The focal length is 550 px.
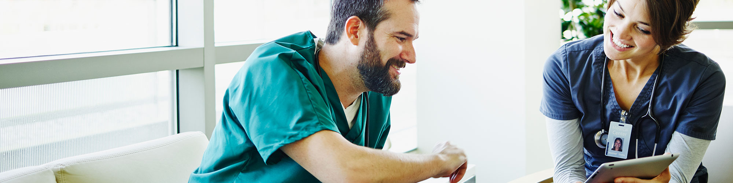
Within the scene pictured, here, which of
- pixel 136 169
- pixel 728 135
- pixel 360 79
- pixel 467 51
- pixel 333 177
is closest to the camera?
pixel 333 177

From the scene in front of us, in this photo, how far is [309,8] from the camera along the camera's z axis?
290cm

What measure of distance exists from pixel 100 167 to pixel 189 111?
66 centimetres

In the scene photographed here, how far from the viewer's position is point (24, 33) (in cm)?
179

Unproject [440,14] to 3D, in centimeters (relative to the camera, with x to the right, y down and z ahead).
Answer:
(43, -45, 319)

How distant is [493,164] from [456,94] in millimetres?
461

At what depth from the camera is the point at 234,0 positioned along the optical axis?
243 centimetres

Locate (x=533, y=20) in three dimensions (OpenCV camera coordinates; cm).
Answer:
(90, -38, 295)

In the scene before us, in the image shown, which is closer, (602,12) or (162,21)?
(162,21)

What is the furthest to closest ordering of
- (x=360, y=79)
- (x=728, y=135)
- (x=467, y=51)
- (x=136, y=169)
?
1. (x=467, y=51)
2. (x=728, y=135)
3. (x=136, y=169)
4. (x=360, y=79)

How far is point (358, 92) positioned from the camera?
4.85 ft

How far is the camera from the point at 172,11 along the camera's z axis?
2215mm

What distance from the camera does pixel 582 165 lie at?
1.87 m

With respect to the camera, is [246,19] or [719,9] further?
[719,9]

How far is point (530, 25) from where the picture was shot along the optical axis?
2926 millimetres

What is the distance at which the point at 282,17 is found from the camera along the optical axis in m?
2.74

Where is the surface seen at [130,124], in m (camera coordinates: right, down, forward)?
(-0.91, 0.13, 2.13)

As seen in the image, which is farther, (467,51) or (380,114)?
(467,51)

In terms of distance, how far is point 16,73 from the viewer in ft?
5.34

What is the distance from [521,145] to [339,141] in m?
2.07

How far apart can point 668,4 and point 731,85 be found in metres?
1.54

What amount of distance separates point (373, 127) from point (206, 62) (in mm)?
853

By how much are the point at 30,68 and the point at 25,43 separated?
0.20 meters
